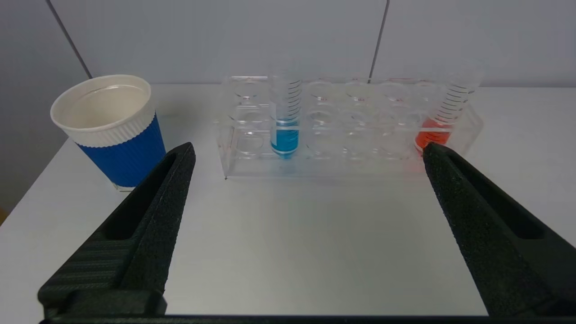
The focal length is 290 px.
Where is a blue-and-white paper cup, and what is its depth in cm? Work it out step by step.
Position in the image: (102, 111)
Endpoints: (85, 153), (150, 89)
Size in the image = √((150 − 85)² + (153 − 89)²) = 91 px
Real size ≈ 8.1 cm
Depth = focal length × real size / size in the image = 290 × 8.1 / 91 = 25.8 cm
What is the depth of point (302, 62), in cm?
41.4
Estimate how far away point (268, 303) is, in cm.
23.2
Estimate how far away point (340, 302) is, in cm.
23.3
